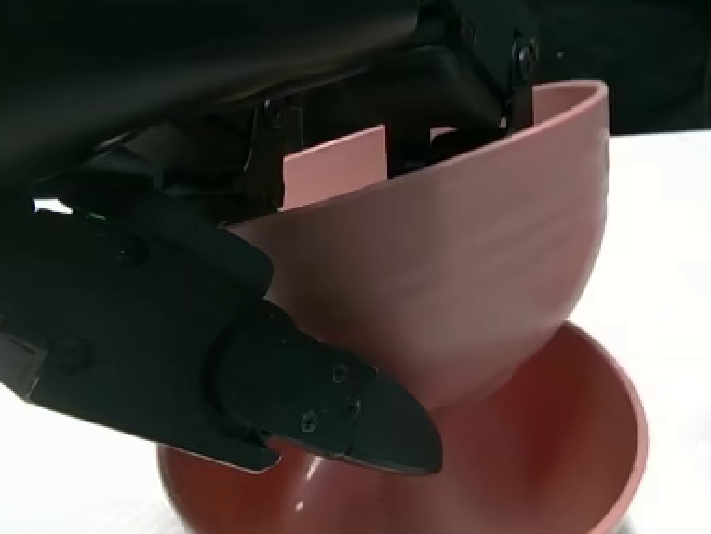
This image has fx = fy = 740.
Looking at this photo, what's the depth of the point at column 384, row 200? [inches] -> 4.7
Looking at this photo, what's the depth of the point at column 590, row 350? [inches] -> 8.1
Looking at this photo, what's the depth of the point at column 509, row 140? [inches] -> 4.8
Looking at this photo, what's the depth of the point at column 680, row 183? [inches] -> 18.7
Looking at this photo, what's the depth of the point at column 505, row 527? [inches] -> 8.4
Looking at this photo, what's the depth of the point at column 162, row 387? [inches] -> 3.7
